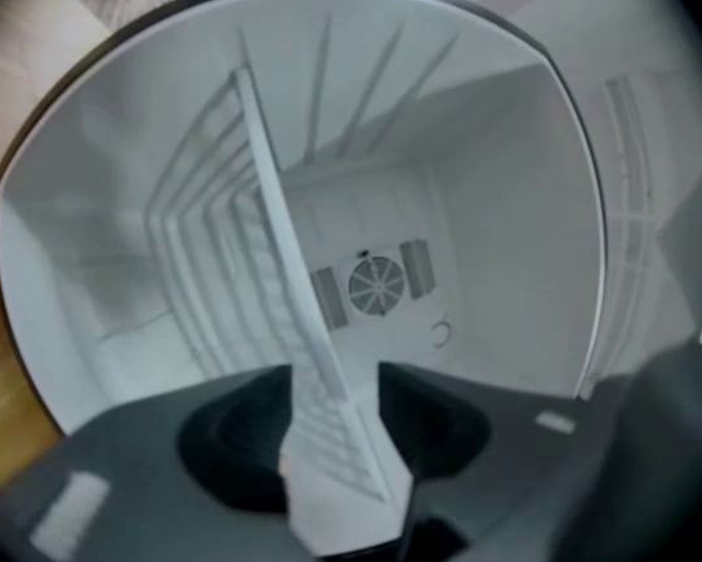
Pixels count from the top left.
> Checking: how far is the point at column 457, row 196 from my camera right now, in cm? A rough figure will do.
Roughly 23 cm.
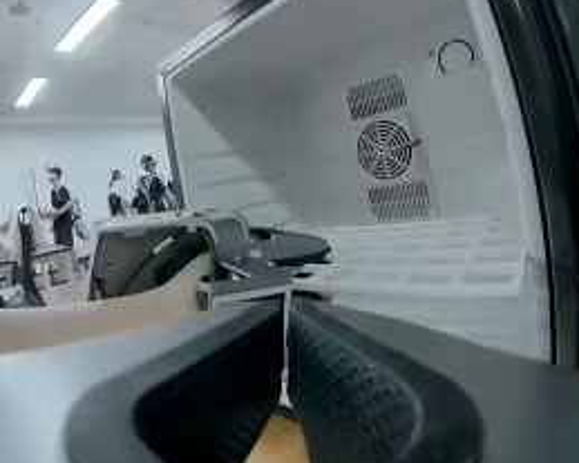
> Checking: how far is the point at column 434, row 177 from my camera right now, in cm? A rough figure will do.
Roughly 40 cm.
